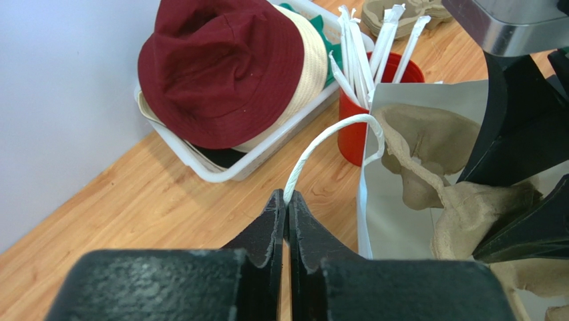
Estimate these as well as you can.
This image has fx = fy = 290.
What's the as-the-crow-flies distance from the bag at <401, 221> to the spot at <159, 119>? 38.1 cm.
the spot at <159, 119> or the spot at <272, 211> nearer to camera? The spot at <272, 211>.
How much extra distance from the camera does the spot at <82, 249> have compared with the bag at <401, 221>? 6.3 cm.
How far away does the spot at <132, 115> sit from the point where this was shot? 52.2 cm.
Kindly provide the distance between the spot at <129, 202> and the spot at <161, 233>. 9.2 cm.
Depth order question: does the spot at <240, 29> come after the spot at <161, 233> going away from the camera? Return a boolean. False
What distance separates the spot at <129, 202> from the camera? 51.0 cm.
